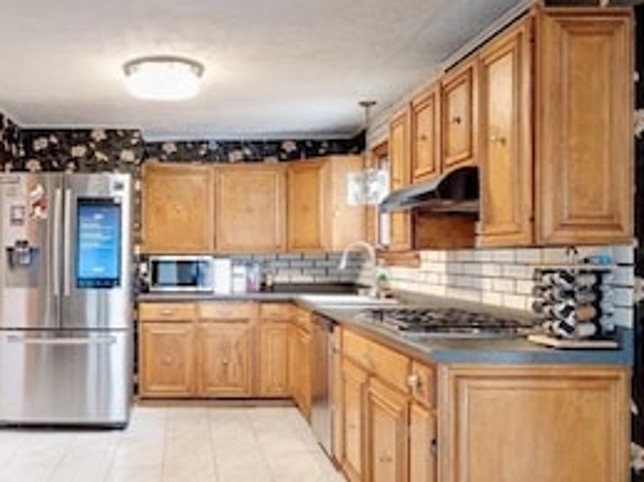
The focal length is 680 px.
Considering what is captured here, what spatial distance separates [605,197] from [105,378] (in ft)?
11.0

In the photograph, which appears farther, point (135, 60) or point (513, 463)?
point (135, 60)

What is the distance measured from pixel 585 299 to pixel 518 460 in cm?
59

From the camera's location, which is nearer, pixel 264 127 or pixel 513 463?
pixel 513 463

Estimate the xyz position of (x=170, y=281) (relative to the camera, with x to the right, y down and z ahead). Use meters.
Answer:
(-1.34, 0.36, 5.79)

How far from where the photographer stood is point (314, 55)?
3.74m

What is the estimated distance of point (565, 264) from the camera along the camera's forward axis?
2.81 metres

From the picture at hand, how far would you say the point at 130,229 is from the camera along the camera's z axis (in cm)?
471

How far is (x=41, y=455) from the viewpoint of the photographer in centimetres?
388

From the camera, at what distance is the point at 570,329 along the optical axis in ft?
8.38

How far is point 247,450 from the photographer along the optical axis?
424cm

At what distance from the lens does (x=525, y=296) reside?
10.7 ft

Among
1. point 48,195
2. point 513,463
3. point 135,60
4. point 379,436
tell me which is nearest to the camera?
point 513,463

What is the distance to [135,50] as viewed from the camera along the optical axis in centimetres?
345

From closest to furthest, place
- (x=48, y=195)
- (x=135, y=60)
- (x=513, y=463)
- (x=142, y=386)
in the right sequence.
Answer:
(x=513, y=463)
(x=135, y=60)
(x=48, y=195)
(x=142, y=386)

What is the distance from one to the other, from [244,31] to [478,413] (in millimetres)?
1983

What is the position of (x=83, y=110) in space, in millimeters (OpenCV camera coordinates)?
(-1770, -962, 4802)

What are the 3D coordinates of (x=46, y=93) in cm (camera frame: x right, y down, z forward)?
(-183, -98, 425)

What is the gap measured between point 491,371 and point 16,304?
3.32 m

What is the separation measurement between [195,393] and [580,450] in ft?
11.5

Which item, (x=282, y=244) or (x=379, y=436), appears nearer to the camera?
(x=379, y=436)

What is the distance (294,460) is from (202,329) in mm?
1651

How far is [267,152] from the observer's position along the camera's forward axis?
607 cm
